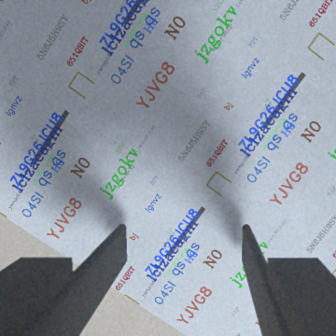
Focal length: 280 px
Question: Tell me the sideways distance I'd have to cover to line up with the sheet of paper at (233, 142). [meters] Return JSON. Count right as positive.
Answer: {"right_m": 0.022}

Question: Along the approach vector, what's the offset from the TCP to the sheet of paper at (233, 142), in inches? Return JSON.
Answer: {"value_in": 0.3}

